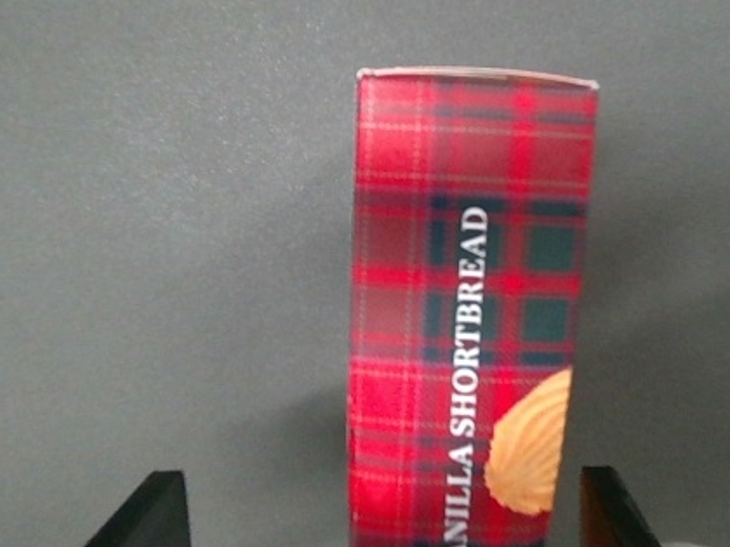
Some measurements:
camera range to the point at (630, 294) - 21.1 centimeters.
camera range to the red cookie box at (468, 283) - 11.4 centimeters.
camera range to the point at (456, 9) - 20.2 centimeters.
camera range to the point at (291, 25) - 20.7 centimeters.
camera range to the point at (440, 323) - 11.6 centimeters.
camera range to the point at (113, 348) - 23.0 centimeters.
